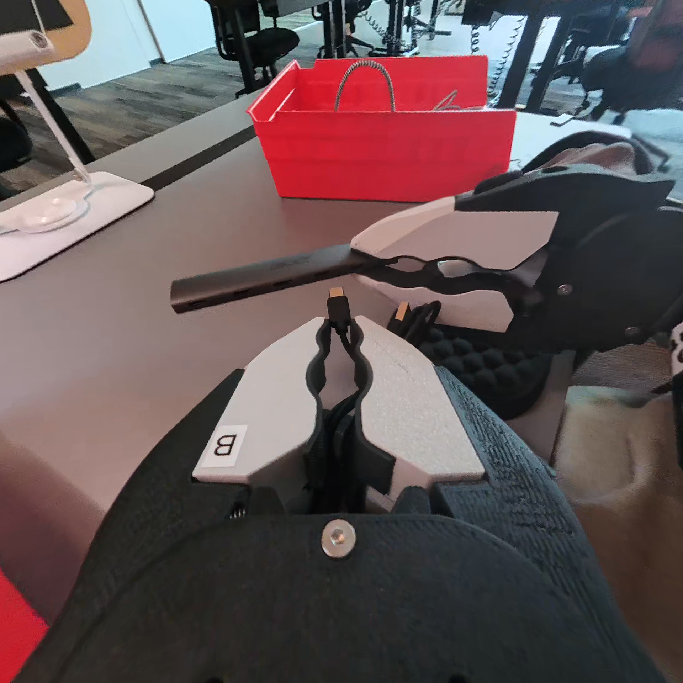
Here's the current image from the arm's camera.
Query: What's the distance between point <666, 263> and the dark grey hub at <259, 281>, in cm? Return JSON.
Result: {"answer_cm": 17.6}
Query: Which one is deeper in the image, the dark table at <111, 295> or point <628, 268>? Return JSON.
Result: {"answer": "dark table at <111, 295>"}
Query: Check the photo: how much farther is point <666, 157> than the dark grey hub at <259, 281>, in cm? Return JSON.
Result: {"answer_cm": 157.9}
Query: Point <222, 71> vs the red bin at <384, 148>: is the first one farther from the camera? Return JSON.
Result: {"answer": true}
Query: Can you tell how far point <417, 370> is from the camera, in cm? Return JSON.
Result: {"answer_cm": 9.4}
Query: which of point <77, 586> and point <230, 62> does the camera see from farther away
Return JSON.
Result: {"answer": "point <230, 62>"}
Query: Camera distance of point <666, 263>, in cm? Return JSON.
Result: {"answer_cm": 11.5}
